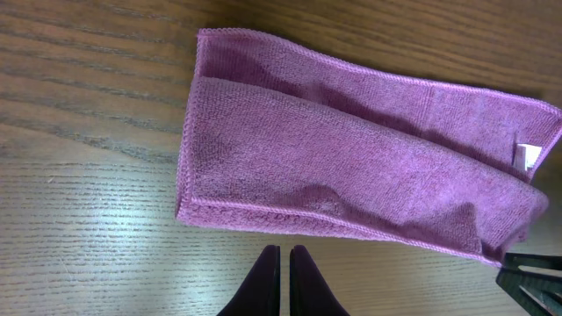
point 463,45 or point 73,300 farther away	point 463,45
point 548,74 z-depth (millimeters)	242
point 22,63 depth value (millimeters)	144
